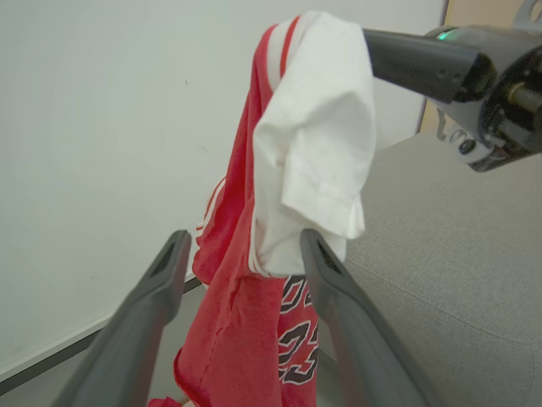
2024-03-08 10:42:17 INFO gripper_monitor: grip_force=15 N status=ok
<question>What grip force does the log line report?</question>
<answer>15 N</answer>
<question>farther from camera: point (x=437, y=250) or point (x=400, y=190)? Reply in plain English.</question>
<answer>Looks like point (x=400, y=190).</answer>
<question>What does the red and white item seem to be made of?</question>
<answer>It seems to be made of soft fabric.</answer>
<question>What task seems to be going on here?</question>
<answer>Robot arms handling a garment</answer>
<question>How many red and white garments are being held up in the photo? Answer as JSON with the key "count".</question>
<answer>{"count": 1}</answer>
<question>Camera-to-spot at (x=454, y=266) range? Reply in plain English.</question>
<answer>I'd say 0.456 m.</answer>
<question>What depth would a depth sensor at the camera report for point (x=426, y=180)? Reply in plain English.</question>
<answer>Maybe 0.684 m.</answer>
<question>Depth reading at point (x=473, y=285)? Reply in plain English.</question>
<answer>I'd say 0.428 m.</answer>
